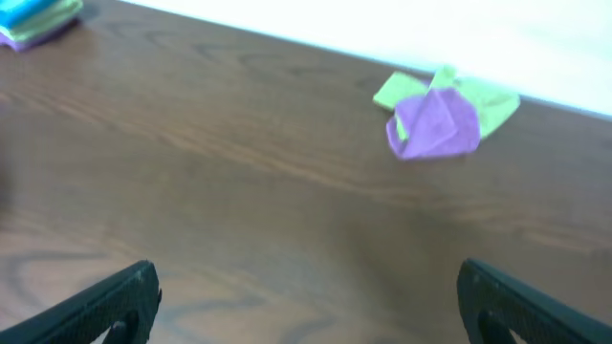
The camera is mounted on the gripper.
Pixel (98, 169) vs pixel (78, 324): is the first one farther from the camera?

yes

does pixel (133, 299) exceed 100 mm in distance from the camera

no

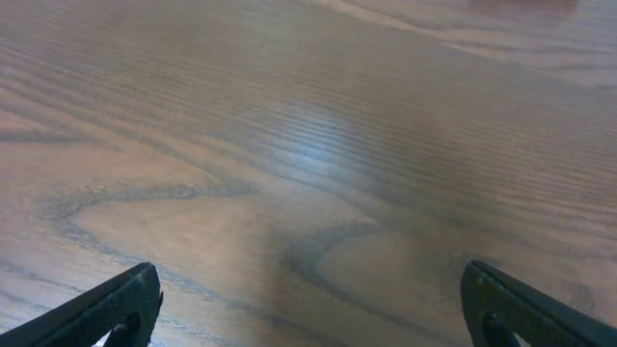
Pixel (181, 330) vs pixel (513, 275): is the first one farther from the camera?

no

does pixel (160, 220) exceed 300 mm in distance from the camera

no

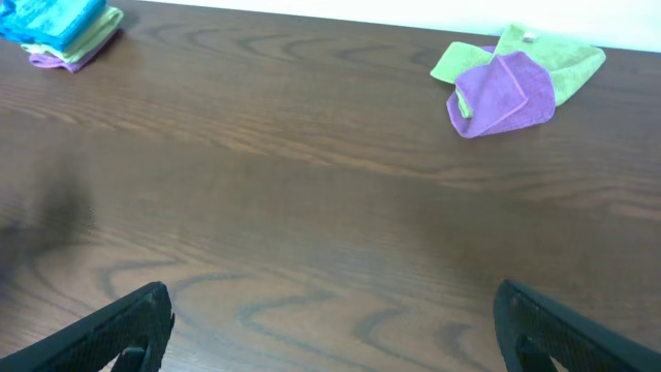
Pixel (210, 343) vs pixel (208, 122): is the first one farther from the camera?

no

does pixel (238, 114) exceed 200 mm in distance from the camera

yes

